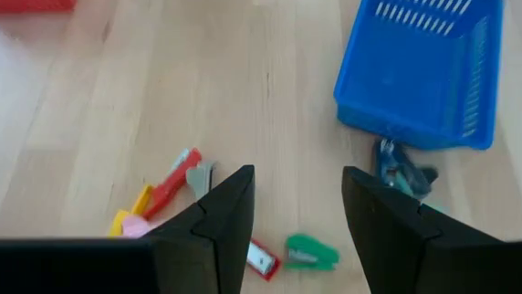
side-to-side offset of the blue basket located at [415, 91] from fingertips
Right 12.2 cm
Please estimate how far the blue basket located at [415, 91] lies ahead of the gripper tips along its pointing axis.
17.6 cm
